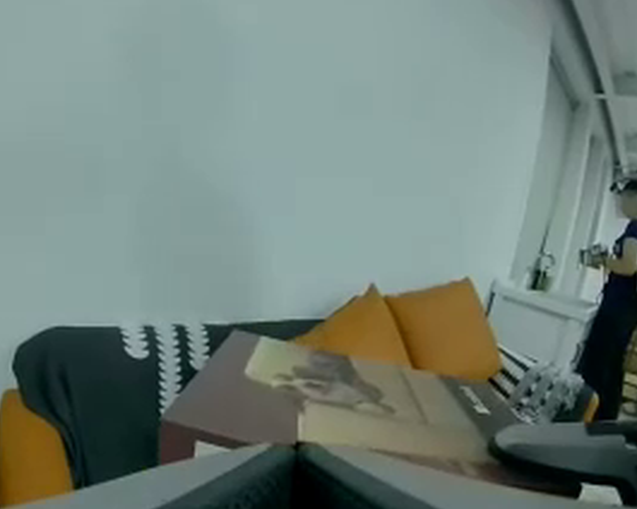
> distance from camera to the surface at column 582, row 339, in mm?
about 2068 mm
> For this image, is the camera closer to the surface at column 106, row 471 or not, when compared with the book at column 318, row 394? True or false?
false
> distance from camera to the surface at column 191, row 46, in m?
about 0.655 m
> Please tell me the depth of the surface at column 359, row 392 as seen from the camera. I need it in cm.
about 25.0 cm
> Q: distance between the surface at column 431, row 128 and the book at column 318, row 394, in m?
about 1.228 m
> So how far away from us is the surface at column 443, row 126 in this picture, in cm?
about 130.7 cm
